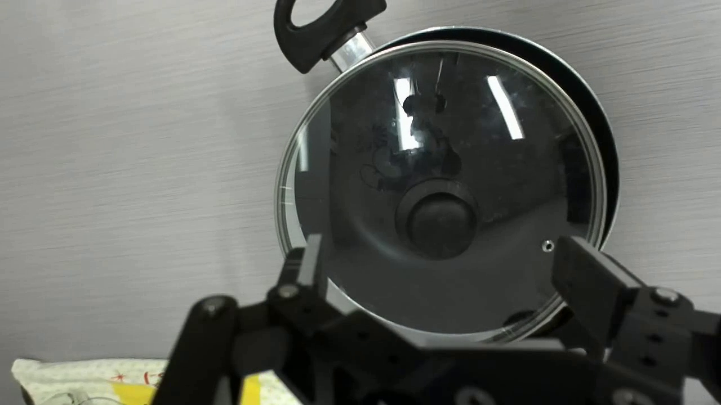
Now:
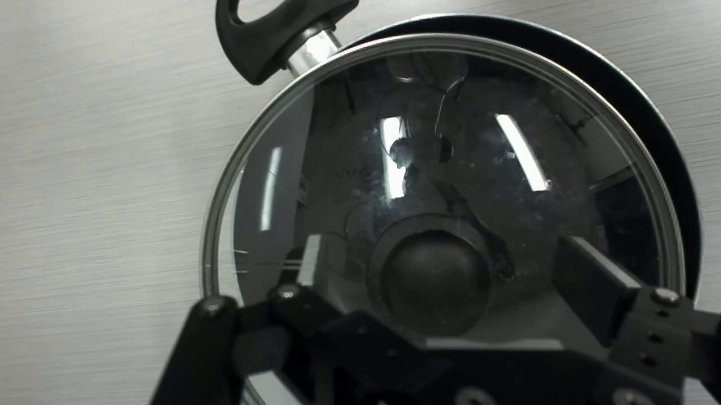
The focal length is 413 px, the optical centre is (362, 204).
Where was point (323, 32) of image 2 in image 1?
[358, 34]
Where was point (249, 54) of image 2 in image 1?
[302, 54]
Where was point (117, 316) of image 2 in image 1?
[185, 241]
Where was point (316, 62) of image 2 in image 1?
[353, 60]
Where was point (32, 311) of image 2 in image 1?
[114, 238]
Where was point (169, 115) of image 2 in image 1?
[215, 78]
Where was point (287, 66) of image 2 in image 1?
[329, 59]
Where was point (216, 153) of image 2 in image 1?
[257, 111]
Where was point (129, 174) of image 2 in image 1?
[185, 128]
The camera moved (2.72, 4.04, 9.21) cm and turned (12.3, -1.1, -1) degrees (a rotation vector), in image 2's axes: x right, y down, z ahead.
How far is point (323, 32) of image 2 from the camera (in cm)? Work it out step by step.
Match in image 1: (358, 34)
Lens distortion: small
Corrected for the turn = (358, 34) rotated by (-12.3, 1.1, 1) degrees = (368, 131)
Disparity in y = 131 - 32 = 99 px
Pixels from centre = 131 - 204 = -73 px
Depth = (focal length × move down - pixels from centre × move ahead) / disparity = (413 × 4.04 - (-73) × 9.21) / 99 = (1668.52 - (-672.33)) / 99 = 2340.85 / 99 = 23.6 cm
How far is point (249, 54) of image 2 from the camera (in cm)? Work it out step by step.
Match in image 1: (302, 54)
Lens distortion: small
Corrected for the turn = (302, 54) rotated by (-12.3, 1.1, 1) degrees = (315, 148)
Disparity in y = 148 - 54 = 94 px
Pixels from centre = 148 - 204 = -56 px
Depth = (focal length × move down - pixels from centre × move ahead) / disparity = (413 × 4.04 - (-56) × 9.21) / 94 = (1668.52 - (-515.76)) / 94 = 2184.28 / 94 = 23.2 cm
